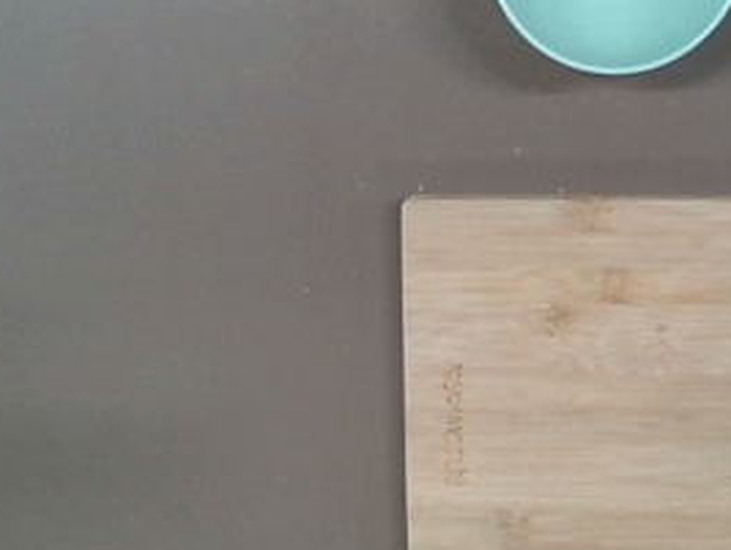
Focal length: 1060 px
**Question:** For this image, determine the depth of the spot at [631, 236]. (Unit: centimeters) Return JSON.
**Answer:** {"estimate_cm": 53.6}

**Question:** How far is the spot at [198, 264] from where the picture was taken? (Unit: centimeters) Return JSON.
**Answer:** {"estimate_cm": 59.3}

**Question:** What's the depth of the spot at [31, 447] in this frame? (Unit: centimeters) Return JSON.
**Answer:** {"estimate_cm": 63.2}

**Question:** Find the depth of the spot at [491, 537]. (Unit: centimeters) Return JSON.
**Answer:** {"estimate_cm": 58.3}

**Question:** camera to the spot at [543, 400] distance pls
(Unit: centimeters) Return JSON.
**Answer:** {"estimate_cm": 56.1}

